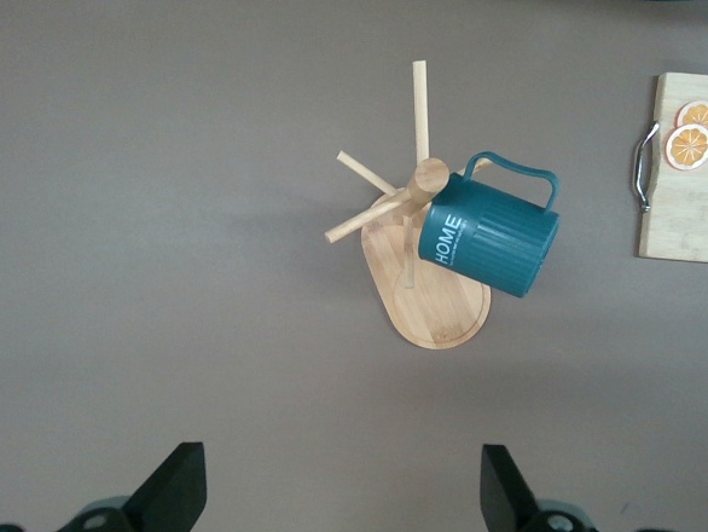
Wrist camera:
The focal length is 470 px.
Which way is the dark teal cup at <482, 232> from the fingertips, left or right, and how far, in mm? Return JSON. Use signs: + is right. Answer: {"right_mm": 98}
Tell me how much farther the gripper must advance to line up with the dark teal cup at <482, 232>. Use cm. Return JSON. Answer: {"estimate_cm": 21.7}
